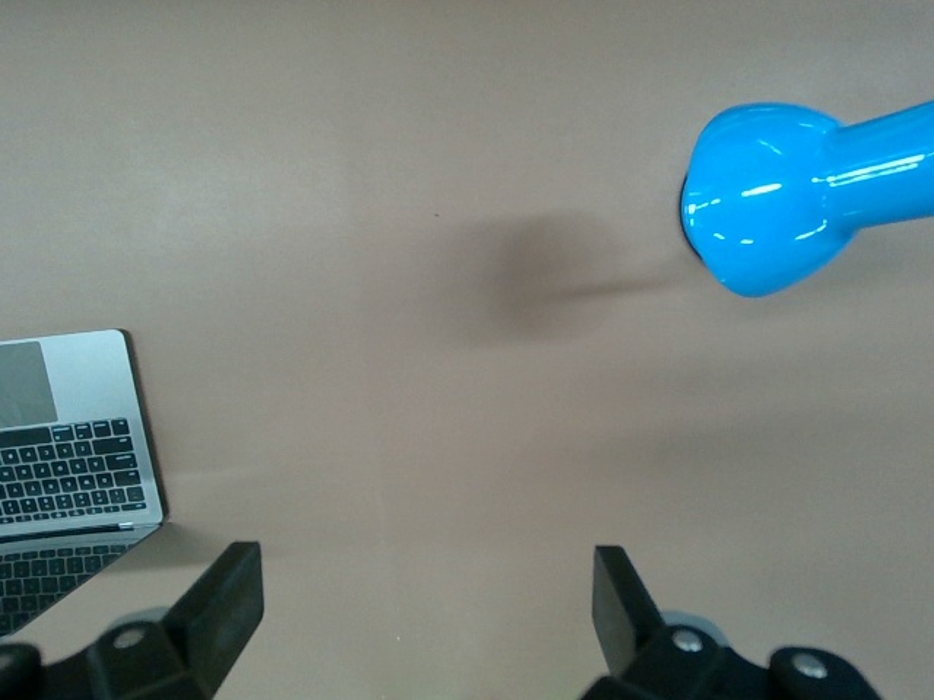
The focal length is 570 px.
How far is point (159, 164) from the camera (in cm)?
54.7
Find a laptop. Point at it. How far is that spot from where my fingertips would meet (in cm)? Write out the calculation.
Where the fingertips would meet: pixel (433, 557), depth ≈ 16.4 cm
Laptop: pixel (79, 484), depth ≈ 58.9 cm
Forward = object depth - fingertip depth = 58.9 - 16.4 = 42.5 cm
Right of the fingertips ≈ -40.1 cm
Down from the fingertips ≈ 8.0 cm
Distance = √(forward² + right² + down²) = √(42.5² + (-40.1)² + 8.0²) = 59.0 cm
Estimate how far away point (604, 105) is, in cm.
54.4
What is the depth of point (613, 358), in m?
0.585
